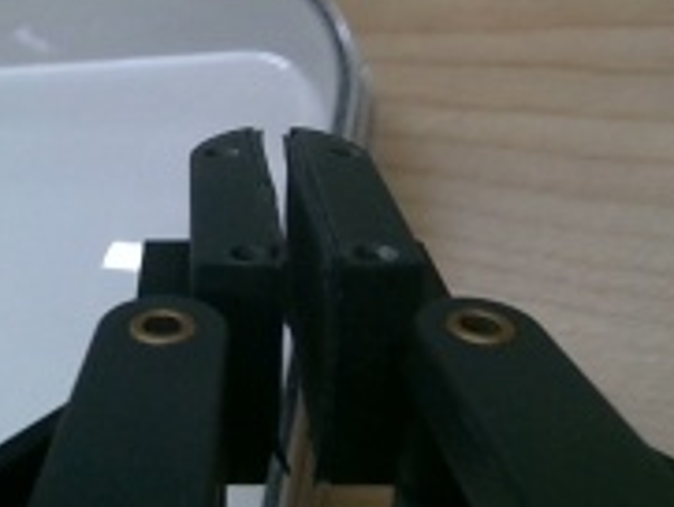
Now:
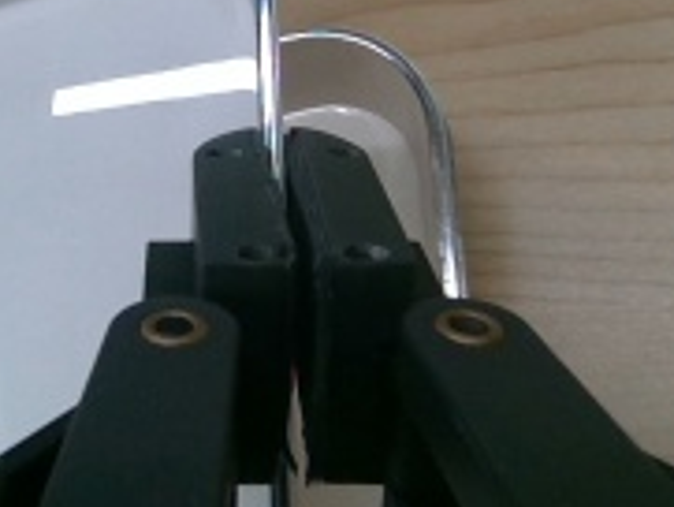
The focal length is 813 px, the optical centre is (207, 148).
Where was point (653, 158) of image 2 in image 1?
[582, 172]
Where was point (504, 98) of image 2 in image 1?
[442, 89]
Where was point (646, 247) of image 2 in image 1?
[556, 265]
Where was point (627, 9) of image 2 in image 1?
[585, 12]
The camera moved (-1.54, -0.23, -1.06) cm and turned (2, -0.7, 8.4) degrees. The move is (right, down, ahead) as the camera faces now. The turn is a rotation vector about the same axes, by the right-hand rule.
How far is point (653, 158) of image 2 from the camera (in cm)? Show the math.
In image 1: (582, 172)
Lens distortion: small
Corrected for the turn = (582, 172) rotated by (-2, 0.7, -8.4) degrees = (596, 144)
Disparity in x = 596 - 653 = -57 px
Pixels from centre = 596 - 207 = 389 px
Depth = (focal length × move right - pixels from centre × move ahead) / disparity = (813 × (-1.54) - 389 × (-1.06)) / (-57) = (-1252.02 - (-412.34)) / (-57) = -839.68 / (-57) = 14.7 cm
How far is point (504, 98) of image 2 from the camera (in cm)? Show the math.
In image 1: (442, 89)
Lens distortion: small
Corrected for the turn = (442, 89) rotated by (-2, 0.7, -8.4) degrees = (443, 83)
Disparity in x = 443 - 504 = -61 px
Pixels from centre = 443 - 207 = 236 px
Depth = (focal length × move right - pixels from centre × move ahead) / disparity = (813 × (-1.54) - 236 × (-1.06)) / (-61) = (-1252.02 - (-250.16)) / (-61) = -1001.86 / (-61) = 16.4 cm
